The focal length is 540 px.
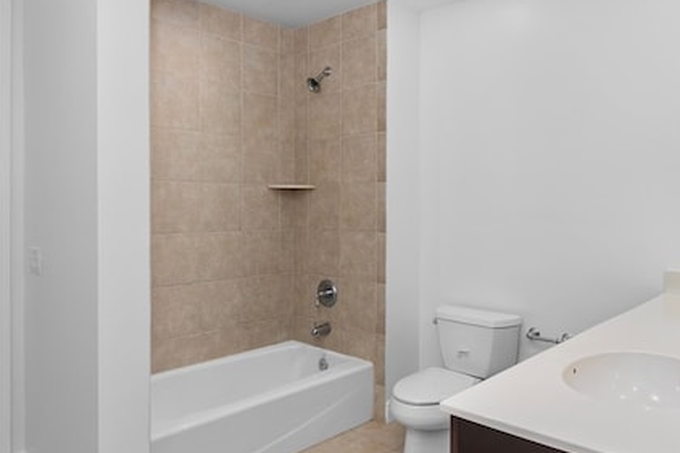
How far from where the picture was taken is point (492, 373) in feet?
9.12

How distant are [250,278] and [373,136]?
1.18 meters

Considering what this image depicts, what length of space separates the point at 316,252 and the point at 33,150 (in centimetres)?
172

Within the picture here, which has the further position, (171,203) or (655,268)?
(171,203)

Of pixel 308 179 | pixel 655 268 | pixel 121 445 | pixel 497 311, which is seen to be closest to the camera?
pixel 121 445

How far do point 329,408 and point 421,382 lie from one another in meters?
0.56

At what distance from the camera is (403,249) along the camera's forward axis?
3133mm

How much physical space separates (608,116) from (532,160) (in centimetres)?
41

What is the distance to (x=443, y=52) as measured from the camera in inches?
122

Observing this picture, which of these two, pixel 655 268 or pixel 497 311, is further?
pixel 497 311

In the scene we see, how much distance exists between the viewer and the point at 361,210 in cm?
316

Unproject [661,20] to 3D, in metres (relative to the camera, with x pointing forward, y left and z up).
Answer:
(2.30, -1.40, 0.90)

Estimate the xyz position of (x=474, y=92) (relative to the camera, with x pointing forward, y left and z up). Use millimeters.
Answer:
(2963, -747, 742)

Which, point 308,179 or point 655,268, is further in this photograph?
point 308,179

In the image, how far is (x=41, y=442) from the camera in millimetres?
2350

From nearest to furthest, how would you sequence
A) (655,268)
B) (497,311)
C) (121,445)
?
(121,445)
(655,268)
(497,311)

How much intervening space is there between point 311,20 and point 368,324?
193 cm

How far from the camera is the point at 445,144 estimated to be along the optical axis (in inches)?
122

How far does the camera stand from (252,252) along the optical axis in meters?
3.44

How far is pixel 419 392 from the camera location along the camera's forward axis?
8.48 feet

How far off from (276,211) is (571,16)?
6.72ft

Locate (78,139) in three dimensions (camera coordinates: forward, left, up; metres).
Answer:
(1.98, 0.95, 0.32)

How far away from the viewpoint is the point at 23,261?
2.43 meters
